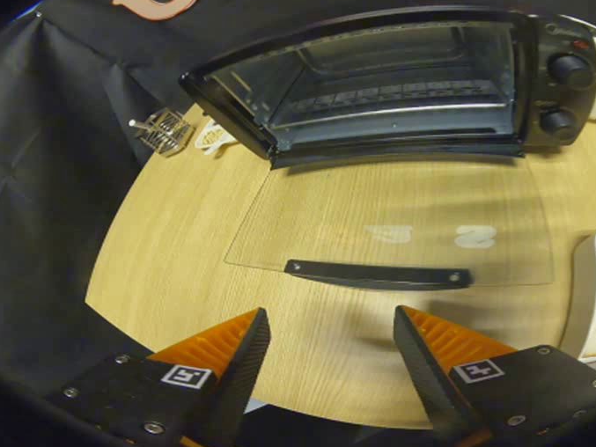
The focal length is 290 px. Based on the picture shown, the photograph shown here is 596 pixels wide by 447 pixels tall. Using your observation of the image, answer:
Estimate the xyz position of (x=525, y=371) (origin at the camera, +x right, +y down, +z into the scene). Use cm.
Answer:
(6.8, 5.5, 5.7)

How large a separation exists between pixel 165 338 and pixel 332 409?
0.931 ft

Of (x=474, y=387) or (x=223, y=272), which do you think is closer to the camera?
(x=474, y=387)

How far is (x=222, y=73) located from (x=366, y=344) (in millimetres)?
336

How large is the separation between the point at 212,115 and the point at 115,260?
18.15 inches

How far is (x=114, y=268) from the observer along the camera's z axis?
0.54 metres

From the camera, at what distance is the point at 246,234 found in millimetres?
368

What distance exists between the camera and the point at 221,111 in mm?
286

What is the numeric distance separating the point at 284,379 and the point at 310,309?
0.10m

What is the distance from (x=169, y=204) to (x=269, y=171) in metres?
0.25

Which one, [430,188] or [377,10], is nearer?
[377,10]

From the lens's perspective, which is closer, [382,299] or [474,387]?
[474,387]

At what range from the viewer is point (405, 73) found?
1.025ft

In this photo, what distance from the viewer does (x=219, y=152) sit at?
52.9 centimetres

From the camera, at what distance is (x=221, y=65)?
22.4 cm

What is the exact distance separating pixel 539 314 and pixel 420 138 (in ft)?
0.75

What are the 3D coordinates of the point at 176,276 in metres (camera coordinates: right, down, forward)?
(-0.189, 0.094, 0.414)

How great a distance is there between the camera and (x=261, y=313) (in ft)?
0.48

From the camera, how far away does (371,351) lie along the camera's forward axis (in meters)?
0.24

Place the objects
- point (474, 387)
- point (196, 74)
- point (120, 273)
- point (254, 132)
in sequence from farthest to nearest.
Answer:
point (120, 273)
point (254, 132)
point (196, 74)
point (474, 387)

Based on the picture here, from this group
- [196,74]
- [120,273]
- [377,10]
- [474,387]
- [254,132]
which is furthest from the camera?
[120,273]

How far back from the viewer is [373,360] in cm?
23.6

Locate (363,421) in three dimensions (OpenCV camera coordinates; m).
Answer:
(0.057, 0.225, 0.214)
